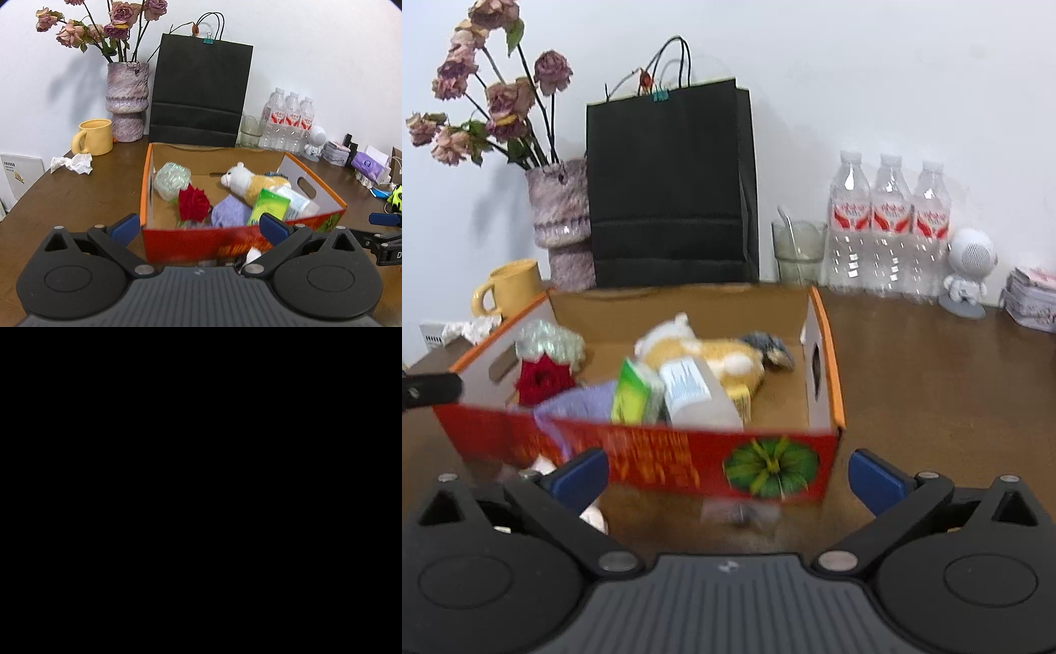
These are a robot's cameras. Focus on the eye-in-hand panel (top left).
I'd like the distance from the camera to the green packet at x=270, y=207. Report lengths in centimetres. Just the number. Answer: 26.4
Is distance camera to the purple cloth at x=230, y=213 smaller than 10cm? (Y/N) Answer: N
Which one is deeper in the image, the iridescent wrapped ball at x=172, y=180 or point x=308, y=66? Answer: point x=308, y=66
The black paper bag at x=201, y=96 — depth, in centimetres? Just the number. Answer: 48.5
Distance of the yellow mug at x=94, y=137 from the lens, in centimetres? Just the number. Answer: 41.8
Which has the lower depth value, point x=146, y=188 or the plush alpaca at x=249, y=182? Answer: point x=146, y=188
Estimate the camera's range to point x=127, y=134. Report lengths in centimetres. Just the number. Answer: 52.7
